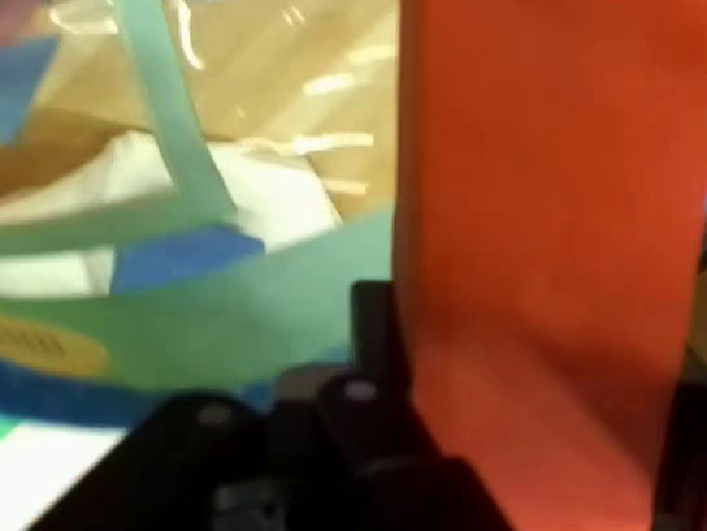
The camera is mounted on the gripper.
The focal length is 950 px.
(1) Next, the distance between the point at (407, 487) and the red block at (575, 99). A rough figure will do. Don't use digits.
Solution: two inches
(2) Depth to the red block at (575, 99), please. A rough figure will do. Don't use digits.
Solution: four inches
(3) Tell me the distance between the camera and the point at (237, 490). A rough figure will do. Don't use digits.
Solution: four inches
(4) What is the distance between the camera and the point at (555, 257)? A rough figure will do. Don't use digits.
Solution: five inches
(5) What's the depth of the point at (655, 227) in this frame? A rough figure will do. Don't use digits.
Solution: five inches
(6) camera to the point at (565, 375) distance pls
A rough figure will do. Don't use digits.
Solution: five inches
(7) Estimate how far from the lens the point at (573, 229) is. A rough figure will do. Don't use digits.
Solution: five inches
